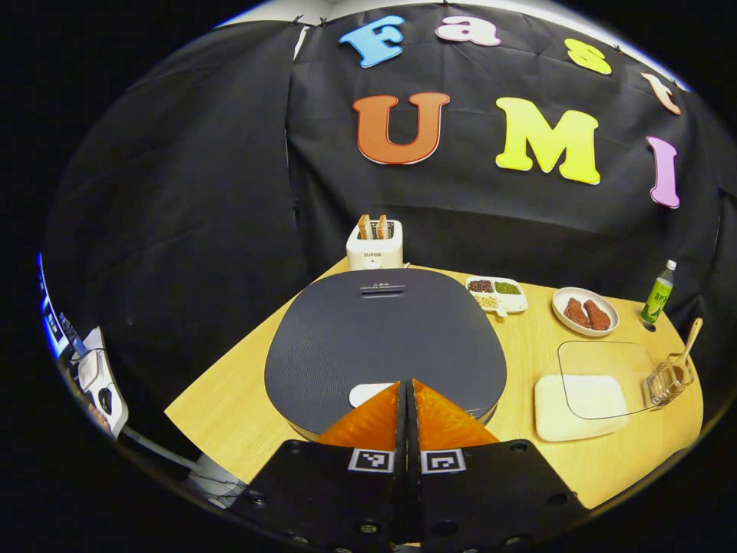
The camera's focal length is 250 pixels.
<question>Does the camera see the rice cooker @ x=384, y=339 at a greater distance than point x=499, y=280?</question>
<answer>no</answer>
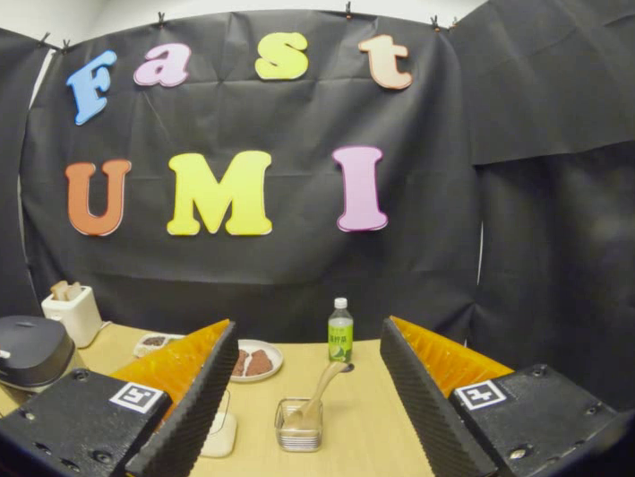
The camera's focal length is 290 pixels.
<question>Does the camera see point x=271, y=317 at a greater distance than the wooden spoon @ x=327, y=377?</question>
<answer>yes</answer>
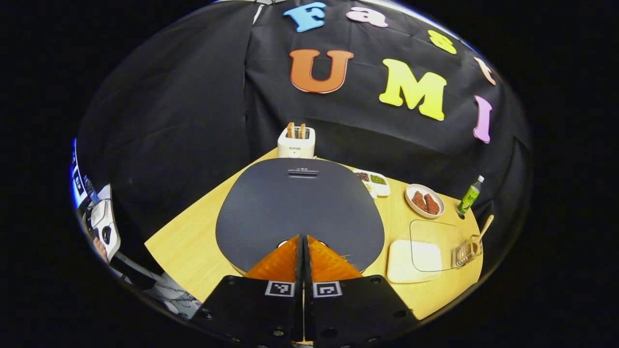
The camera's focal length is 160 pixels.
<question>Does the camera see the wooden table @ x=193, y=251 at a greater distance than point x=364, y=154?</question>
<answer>no</answer>
